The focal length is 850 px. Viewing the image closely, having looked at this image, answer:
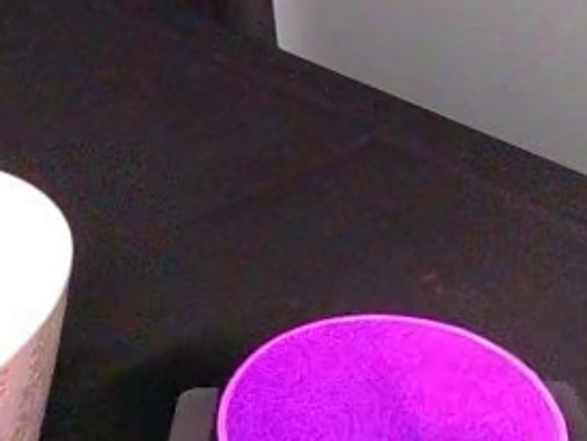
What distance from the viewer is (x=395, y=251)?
366mm

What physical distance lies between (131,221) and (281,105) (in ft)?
0.419

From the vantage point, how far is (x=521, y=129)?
2.668 ft

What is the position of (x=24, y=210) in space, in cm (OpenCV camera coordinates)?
(-7.8, -0.3, 24.8)

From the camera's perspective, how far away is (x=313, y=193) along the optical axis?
40.3 cm

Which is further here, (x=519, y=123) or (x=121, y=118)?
(x=519, y=123)

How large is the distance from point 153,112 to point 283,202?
12.2cm

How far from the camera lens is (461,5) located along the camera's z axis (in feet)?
2.649

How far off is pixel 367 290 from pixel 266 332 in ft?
0.149

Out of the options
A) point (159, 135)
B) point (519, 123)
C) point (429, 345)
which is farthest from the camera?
point (519, 123)

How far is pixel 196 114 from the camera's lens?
475 millimetres

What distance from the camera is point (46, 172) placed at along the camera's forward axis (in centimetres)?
43.3

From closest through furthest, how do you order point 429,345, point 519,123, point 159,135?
1. point 429,345
2. point 159,135
3. point 519,123

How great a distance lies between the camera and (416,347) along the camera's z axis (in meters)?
0.164

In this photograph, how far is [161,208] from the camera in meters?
0.400

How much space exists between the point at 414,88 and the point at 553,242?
55.9 cm

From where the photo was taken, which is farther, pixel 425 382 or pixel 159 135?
pixel 159 135

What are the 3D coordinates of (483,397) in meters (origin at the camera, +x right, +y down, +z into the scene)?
(0.035, 0.032, 0.160)

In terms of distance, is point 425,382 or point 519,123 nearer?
point 425,382

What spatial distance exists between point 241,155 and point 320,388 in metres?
0.280

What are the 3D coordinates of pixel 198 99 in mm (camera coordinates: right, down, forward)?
(-55, -71, 490)

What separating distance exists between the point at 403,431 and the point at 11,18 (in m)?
0.541

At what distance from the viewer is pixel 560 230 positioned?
37.1 centimetres
